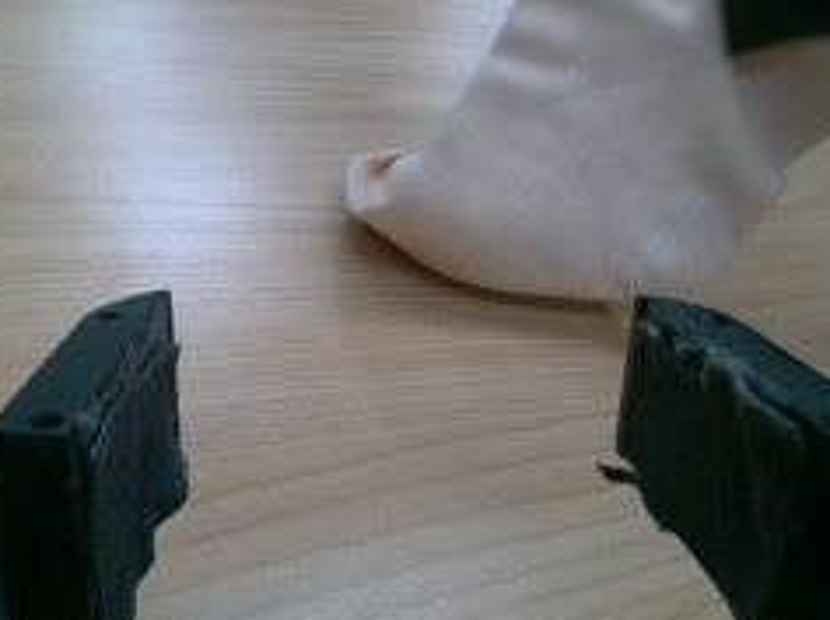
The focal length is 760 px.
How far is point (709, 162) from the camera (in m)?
0.186
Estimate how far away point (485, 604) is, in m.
0.139
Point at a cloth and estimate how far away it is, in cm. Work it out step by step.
Position in the image: (590, 187)
Opposite edges: (508, 15), (757, 218)
Size in pixels = √((757 - 508)² + (218 - 15)²) = 321 px
Actual size ≈ 8.2 cm
Distance = focal length × actual size / size in pixels = 760 × 8.2 / 321 = 19.4 cm
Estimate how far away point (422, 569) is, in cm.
14.2
